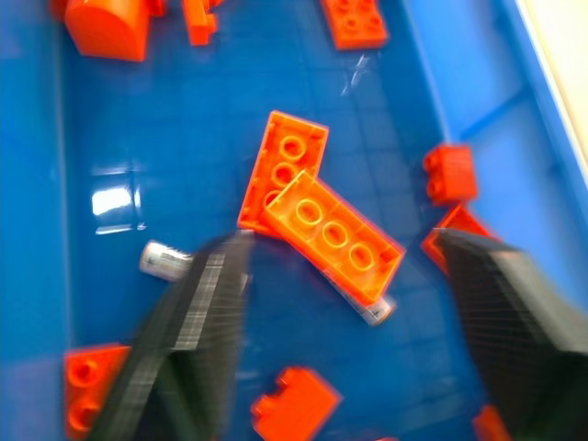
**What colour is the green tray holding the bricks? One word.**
Blue

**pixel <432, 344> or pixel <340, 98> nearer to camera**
Pixel <432, 344>

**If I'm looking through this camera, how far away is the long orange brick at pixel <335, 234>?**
~6.0 in

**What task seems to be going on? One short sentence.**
The gripper seems to be reaching into a bin to pick up small items.

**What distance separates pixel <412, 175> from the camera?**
~7.6 in

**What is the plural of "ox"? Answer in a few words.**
The plural is "oxen".

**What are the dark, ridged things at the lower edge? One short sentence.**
They look like the fingers of the gripper.

